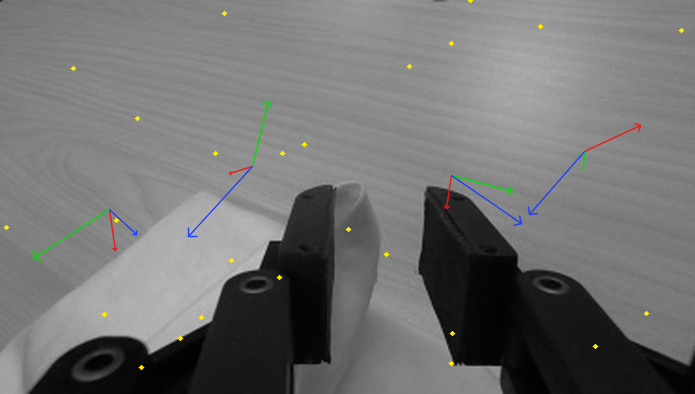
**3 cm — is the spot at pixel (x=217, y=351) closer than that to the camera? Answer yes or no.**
No.

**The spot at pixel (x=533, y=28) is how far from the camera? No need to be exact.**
About 28 cm.

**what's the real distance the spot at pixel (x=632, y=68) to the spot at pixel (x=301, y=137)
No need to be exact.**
About 20 cm.

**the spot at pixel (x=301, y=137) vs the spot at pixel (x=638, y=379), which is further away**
The spot at pixel (x=301, y=137).

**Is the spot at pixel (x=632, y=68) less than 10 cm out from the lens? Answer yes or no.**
No.

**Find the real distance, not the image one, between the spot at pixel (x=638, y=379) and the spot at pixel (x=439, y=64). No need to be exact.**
About 25 cm.

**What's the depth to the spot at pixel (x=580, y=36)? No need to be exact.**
About 27 cm.

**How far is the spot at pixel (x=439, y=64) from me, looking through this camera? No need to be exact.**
About 27 cm.

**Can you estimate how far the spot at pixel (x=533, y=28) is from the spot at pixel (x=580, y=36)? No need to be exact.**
About 3 cm.

